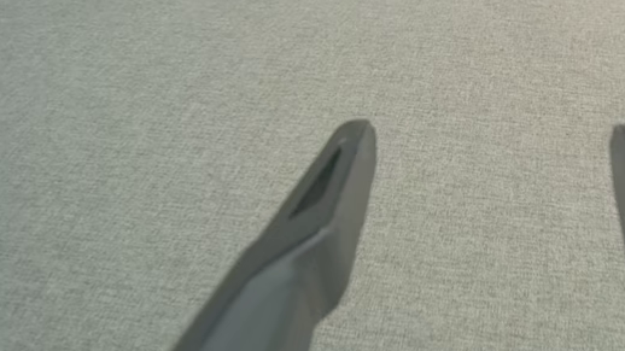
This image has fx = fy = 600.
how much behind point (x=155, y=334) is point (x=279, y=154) 2.0 inches
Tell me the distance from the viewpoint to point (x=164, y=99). 13.8 inches
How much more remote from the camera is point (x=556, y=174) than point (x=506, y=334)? 1.7 inches
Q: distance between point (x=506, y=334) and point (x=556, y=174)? 3.3 inches
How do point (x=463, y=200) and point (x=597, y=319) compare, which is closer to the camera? point (x=597, y=319)
